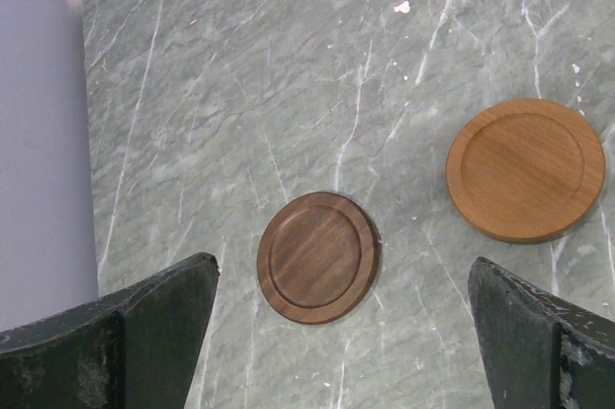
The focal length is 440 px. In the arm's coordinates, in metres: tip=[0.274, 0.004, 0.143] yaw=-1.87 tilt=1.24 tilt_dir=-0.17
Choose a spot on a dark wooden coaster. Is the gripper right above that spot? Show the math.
Dark wooden coaster: at (320, 259)
Going straight down, the gripper lands at: (427, 304)
Error right in the image ≈ -0.070 m
Error up in the image ≈ 0.032 m
Image right, in the arm's axes = (cos(yaw), sin(yaw)) = (cos(-1.87), sin(-1.87)) = (-0.295, -0.956)
Image up, in the arm's axes = (-sin(yaw), cos(yaw)) = (0.956, -0.295)
Move = error right × image right + error up × image up = -0.070 × (-0.295, -0.956) + 0.032 × (0.956, -0.295) = (0.051, 0.057) m
Target = tip + move = (0.274, 0.004) + (0.051, 0.057) = (0.325, 0.061) m
Length of the move = √(0.051² + 0.057²) = 0.076 m
Lined up (within 0.02 m)? 0.076 ≥ 0.02, so no
